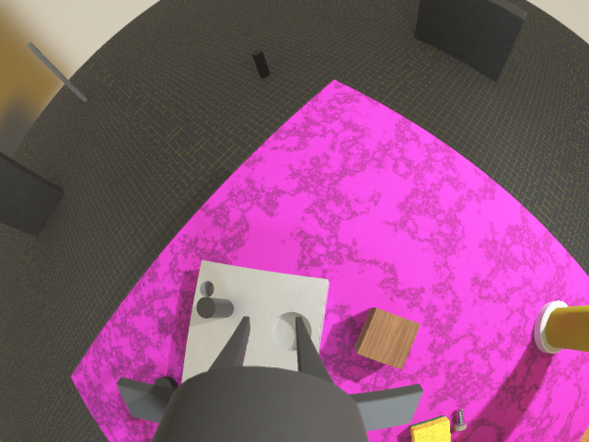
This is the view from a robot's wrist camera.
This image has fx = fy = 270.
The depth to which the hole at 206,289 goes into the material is 2.9cm.
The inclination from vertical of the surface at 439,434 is 90 deg.
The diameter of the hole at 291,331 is 5.2cm.
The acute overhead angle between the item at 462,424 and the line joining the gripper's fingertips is 87 deg.
